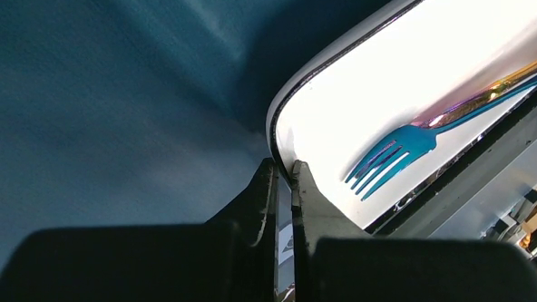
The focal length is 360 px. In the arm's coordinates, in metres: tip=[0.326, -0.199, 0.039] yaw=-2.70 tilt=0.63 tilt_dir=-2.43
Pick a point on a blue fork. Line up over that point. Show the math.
Blue fork: pixel (410, 141)
Where the gripper would land: (257, 135)
Error right in the image ≈ 0.092 m
Error up in the image ≈ -0.036 m
Image right, in the arm's axes = (cos(yaw), sin(yaw)) = (cos(-2.70), sin(-2.70)) = (-0.904, -0.427)
Image up, in the arm's axes = (-sin(yaw), cos(yaw)) = (0.427, -0.904)
Move = error right * image right + error up * image up = 0.092 * (-0.904, -0.427) + (-0.036) * (0.427, -0.904) = (-0.099, -0.007) m
Target = tip + move = (0.326, -0.199) + (-0.099, -0.007) = (0.227, -0.206) m
Distance to move = sqrt((-0.099)^2 + (-0.007)^2) = 0.099 m
Lined up before moving (within 0.02 m)? 0.099 >= 0.02, so no
